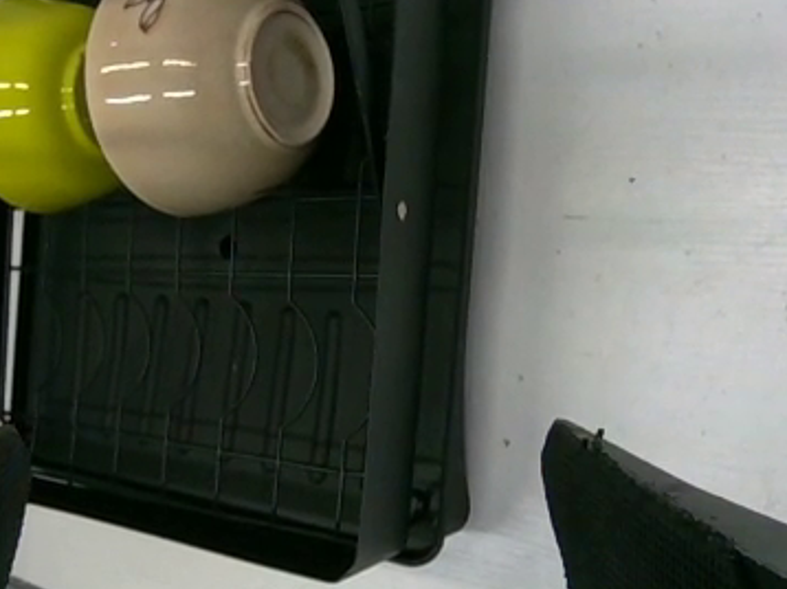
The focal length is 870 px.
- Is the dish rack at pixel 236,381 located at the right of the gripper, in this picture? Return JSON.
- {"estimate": false}
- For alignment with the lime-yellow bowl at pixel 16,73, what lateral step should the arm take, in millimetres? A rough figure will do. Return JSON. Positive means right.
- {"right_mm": -127}
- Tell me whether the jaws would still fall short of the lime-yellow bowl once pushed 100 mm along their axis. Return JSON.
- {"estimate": true}
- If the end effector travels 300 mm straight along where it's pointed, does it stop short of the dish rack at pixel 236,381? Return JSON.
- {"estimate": false}
